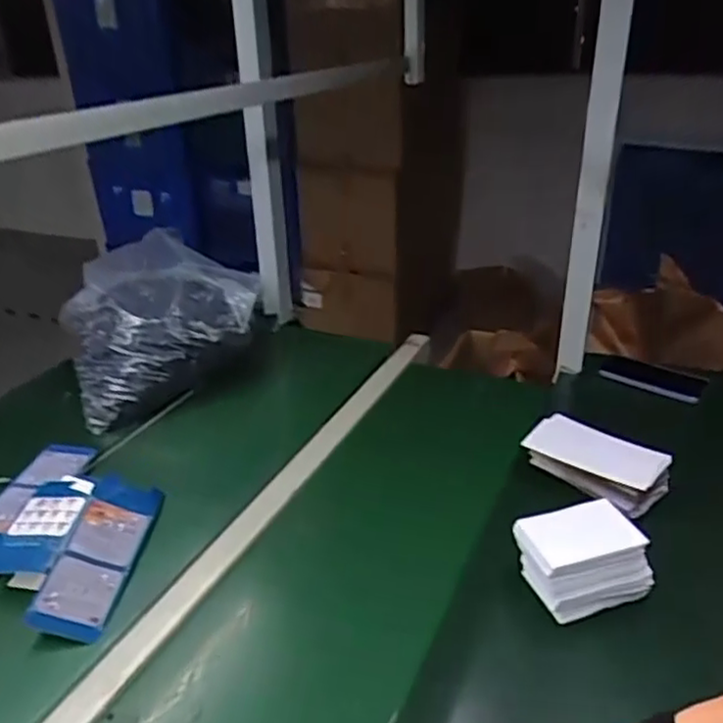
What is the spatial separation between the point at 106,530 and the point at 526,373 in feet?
3.029

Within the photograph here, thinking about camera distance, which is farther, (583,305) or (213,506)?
(583,305)

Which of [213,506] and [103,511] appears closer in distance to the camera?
[103,511]

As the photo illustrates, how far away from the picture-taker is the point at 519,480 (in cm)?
85.9

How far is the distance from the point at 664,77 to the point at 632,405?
1.364 metres

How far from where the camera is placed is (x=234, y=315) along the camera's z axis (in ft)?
3.527

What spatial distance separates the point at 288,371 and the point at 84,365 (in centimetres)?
32.8

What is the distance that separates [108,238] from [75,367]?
170.6 centimetres

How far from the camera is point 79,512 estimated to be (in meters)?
0.776

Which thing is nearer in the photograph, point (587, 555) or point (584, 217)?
point (587, 555)

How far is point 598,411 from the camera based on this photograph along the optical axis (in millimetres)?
1017

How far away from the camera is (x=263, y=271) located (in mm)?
1279

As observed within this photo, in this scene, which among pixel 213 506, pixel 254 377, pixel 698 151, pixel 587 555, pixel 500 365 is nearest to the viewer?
pixel 587 555

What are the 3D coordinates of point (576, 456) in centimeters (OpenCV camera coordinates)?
(26.3, 11.5, 81.6)

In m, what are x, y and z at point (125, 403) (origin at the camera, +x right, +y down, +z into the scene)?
(-0.351, 0.062, 0.996)

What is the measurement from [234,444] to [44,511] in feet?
1.226

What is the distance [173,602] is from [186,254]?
65.4cm

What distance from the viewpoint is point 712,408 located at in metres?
1.001

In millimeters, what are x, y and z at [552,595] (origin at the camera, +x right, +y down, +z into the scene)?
(187, 230, 657)

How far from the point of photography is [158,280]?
1.092 metres

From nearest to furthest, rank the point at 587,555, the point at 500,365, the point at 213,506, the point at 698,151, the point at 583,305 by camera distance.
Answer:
the point at 587,555 < the point at 213,506 < the point at 583,305 < the point at 500,365 < the point at 698,151

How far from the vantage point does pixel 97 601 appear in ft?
2.293

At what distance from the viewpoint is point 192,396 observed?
1.055 m
